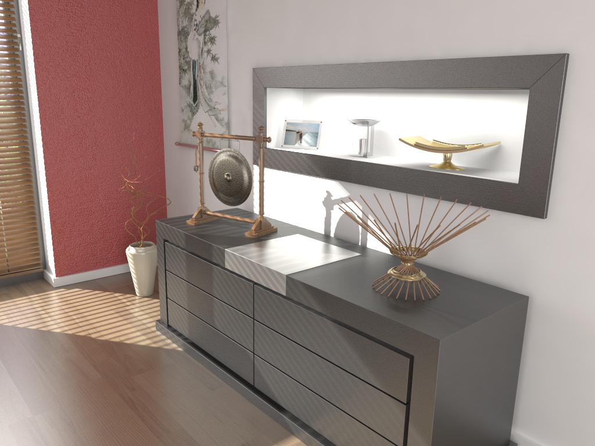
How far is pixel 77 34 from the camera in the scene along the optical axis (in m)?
3.14

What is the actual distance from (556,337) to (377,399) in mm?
644

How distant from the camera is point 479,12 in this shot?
1.74m

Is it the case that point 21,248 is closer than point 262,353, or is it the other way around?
point 262,353

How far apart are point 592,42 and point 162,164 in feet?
9.31

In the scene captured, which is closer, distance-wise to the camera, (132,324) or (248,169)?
(248,169)

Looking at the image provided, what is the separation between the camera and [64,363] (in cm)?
240

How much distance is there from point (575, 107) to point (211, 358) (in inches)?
69.9

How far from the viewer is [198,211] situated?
101 inches

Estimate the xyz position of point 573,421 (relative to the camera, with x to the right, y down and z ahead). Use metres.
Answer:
(0.91, 0.66, 1.70)

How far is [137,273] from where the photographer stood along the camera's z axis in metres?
3.14

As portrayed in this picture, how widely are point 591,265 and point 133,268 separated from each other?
2.46 metres

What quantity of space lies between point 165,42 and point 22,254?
1671 mm

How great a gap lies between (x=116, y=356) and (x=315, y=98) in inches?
65.2

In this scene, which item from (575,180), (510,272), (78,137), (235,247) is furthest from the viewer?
(78,137)

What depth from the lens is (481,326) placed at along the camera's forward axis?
151 cm

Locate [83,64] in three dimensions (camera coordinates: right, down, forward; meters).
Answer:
(-1.33, -0.98, 3.20)

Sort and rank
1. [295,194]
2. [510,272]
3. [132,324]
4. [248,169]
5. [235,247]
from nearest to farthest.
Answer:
1. [510,272]
2. [235,247]
3. [248,169]
4. [295,194]
5. [132,324]

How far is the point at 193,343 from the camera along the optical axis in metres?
2.51

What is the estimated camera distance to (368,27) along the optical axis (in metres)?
2.11

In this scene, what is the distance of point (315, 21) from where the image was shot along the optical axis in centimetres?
234

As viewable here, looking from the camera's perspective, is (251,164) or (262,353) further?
(251,164)

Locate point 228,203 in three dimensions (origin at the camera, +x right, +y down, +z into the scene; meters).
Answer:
(-0.33, -0.09, 2.49)
